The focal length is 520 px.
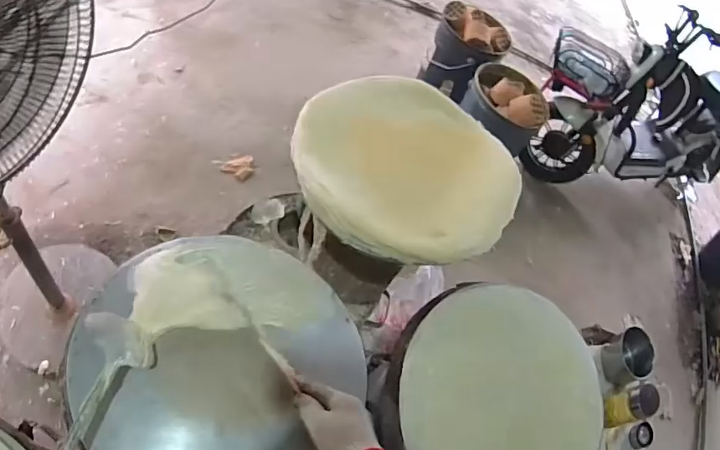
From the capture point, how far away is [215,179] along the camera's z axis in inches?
66.92

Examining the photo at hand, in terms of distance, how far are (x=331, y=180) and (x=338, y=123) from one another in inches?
4.19

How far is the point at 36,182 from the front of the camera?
1.524m

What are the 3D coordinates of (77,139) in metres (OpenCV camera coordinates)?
(-1.013, -0.330, 1.655)

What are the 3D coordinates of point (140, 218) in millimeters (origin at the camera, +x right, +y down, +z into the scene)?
(-698, -27, 1539)

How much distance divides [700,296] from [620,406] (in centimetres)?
181.4

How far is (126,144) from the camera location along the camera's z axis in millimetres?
1695

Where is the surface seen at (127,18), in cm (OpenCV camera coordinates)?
(-104.5, -100.2, 211.1)

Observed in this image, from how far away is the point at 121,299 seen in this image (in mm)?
629

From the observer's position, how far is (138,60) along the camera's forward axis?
1.934m

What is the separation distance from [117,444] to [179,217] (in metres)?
1.103

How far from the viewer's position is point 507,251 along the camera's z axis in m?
2.019

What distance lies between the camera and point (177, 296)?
0.634 meters

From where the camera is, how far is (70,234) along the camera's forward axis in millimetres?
1448

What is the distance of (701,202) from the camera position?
9.163ft
